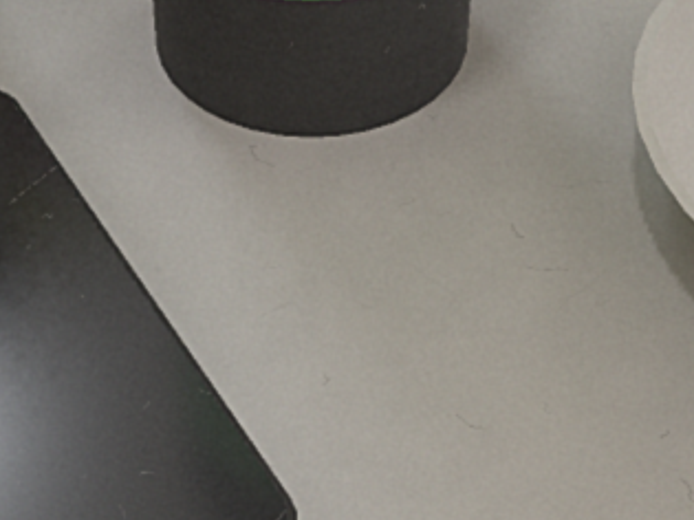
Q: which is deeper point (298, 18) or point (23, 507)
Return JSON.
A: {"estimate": "point (298, 18)"}
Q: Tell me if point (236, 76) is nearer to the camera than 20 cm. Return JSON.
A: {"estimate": false}
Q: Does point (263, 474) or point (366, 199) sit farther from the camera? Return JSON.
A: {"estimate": "point (366, 199)"}
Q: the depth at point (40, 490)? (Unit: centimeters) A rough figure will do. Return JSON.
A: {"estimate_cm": 34}
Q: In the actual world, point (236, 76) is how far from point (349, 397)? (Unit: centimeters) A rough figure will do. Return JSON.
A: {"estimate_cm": 9}
